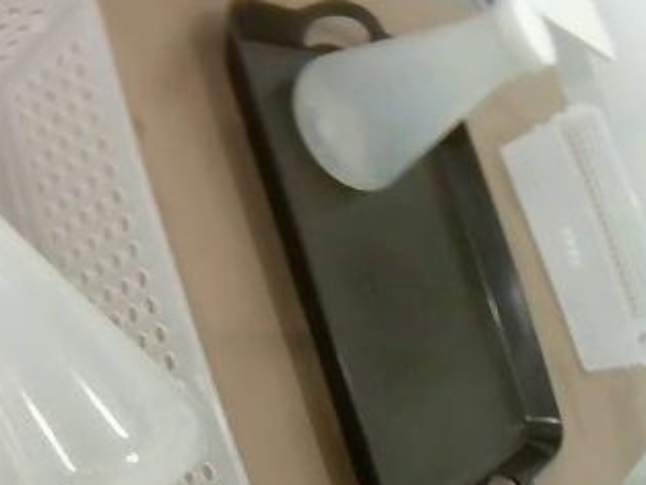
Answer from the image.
### Does the camera see the flask seen at (407, 95) from a shorter distance than the spot at (583, 38)? Answer in JSON.
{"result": true}

### What is the depth value of the spot at (587, 479)? (in centimeters) Answer in JSON.
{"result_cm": 72.7}

### What is the distance between the camera and the spot at (124, 139)? (in centimeters) Answer in JSON.
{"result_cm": 30.0}

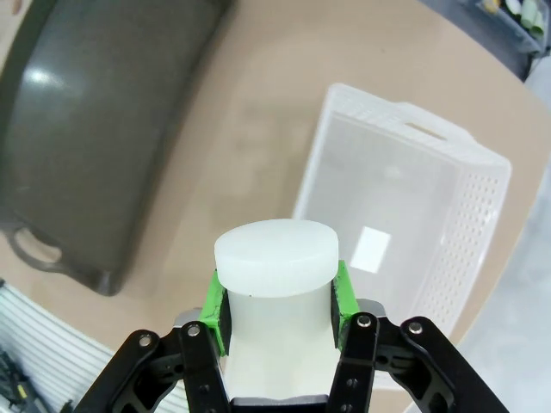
### Does the camera see the spot at (170, 199) from a shorter distance than the frosted-white conical flask seen at (275, 257)? Answer in JSON.
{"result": false}

### What is the depth value of the spot at (323, 266)? (in centimeters) Answer in JSON.
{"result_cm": 12.1}

### What is the distance between the camera and the spot at (154, 323)? (in centimeters) Answer in JSON.
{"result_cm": 37.0}

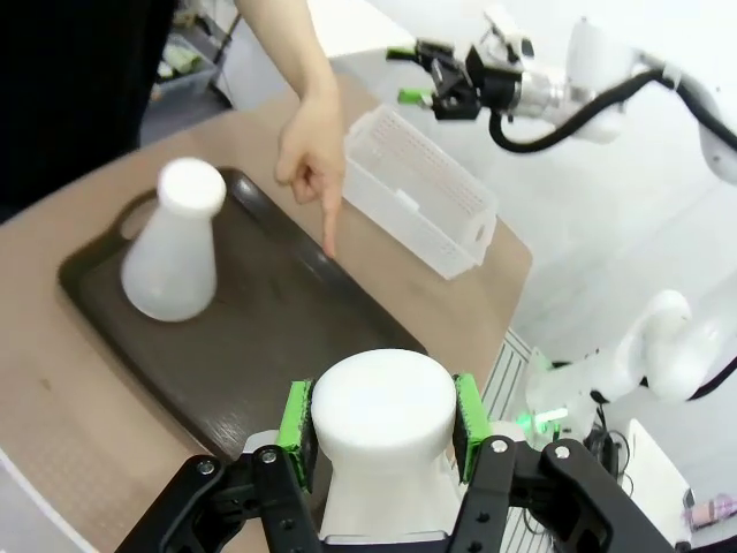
### Does the camera see the spot at (580, 322) from a shorter distance than the spot at (428, 29)? Answer in JSON.
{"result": false}

### What is the depth value of the frosted flask seen at (382, 442)? (in centimeters) Answer in JSON.
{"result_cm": 13.0}

### What is the distance between the camera and the spot at (428, 483)? (in centimeters) Answer in JSON.
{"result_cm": 14.1}

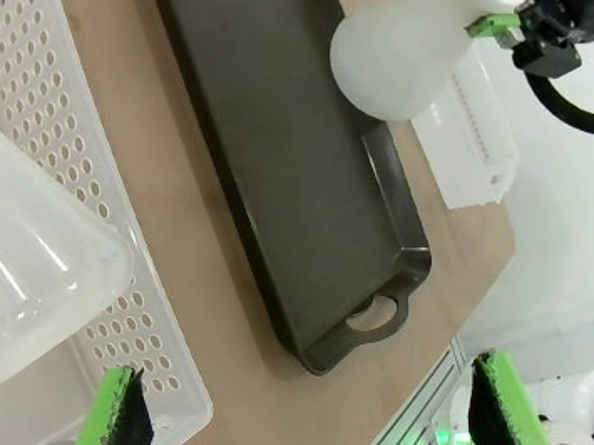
### Does the camera see the spot at (280, 10) from a shorter distance than the spot at (588, 87)? Answer in JSON.
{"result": true}

### What is the depth value of the spot at (52, 81)? (in centimeters) Answer in JSON.
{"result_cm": 29.0}

### What is the distance between the camera and the white basket seen at (96, 181)? (in centimeters) Answer in JSON.
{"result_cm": 29.0}

